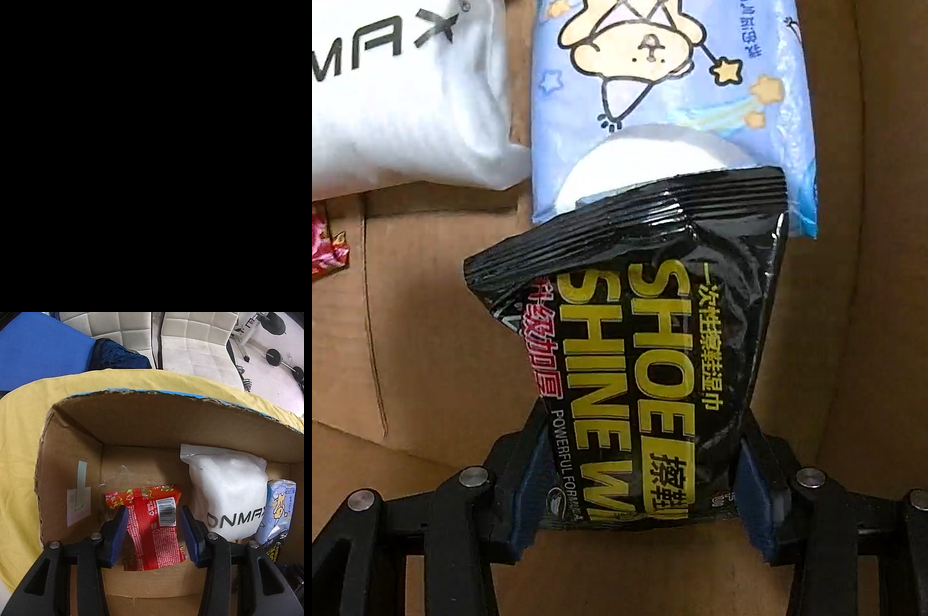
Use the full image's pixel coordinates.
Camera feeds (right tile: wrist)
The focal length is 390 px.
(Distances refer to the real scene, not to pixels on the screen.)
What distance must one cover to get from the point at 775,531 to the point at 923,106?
10.5 cm

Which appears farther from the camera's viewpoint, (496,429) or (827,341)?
(496,429)

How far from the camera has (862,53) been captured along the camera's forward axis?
0.093m

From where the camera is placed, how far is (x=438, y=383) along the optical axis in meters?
0.152

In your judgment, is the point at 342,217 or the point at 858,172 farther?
the point at 342,217

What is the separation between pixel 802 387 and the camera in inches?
4.99

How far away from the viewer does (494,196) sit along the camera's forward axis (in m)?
0.128

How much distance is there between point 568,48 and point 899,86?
0.091 metres

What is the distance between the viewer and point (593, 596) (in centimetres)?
10.8

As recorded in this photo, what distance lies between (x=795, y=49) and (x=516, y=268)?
0.278 ft

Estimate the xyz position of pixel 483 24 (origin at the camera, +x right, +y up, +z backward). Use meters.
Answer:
(-0.042, 0.083, -0.090)

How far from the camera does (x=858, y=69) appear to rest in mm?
95

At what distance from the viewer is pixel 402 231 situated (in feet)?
0.452

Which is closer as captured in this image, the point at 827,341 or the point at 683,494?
the point at 683,494

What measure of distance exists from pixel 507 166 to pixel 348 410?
0.526 feet

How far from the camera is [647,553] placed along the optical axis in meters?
0.127

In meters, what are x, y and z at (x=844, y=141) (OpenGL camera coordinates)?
(0.071, 0.053, -0.103)
